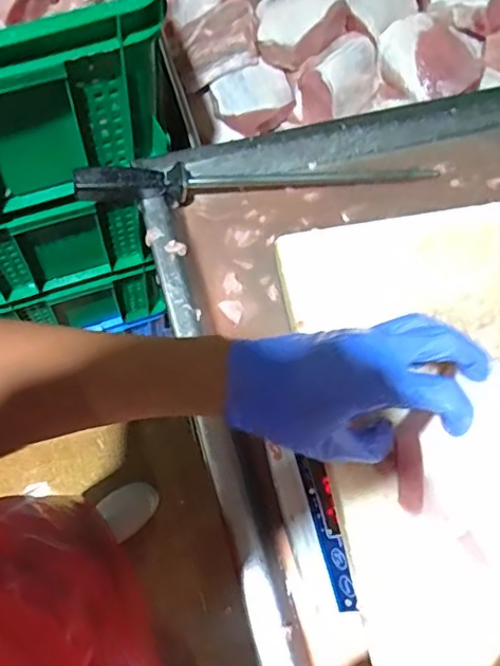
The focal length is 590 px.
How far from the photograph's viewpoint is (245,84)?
1000mm

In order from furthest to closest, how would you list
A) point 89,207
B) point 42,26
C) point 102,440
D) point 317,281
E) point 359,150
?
1. point 102,440
2. point 89,207
3. point 359,150
4. point 42,26
5. point 317,281

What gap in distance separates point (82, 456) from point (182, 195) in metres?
0.92

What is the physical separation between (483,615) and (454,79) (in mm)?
882

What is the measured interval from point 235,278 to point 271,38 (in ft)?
1.81

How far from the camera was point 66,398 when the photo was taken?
0.35 metres

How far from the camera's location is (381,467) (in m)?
0.42

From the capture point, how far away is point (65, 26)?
0.55 metres

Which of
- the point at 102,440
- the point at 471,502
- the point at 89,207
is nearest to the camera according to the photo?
the point at 471,502

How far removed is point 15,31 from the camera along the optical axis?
0.53 meters

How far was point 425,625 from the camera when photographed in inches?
15.78

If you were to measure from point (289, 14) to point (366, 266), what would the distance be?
70.2 centimetres

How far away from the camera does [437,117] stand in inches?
29.93

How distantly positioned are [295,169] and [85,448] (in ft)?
3.10

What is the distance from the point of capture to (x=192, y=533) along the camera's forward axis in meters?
1.38

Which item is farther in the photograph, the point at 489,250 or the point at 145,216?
the point at 145,216

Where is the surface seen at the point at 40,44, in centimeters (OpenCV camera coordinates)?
(-20.2, -27.2, 56.0)

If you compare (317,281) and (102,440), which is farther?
(102,440)

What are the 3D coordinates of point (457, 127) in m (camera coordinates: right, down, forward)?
(0.243, -0.244, 0.766)

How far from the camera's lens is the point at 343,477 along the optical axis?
0.42 meters

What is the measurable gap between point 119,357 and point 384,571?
234mm

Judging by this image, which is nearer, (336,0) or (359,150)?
(359,150)

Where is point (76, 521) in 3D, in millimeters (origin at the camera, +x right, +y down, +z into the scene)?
(-320, 348, 1032)
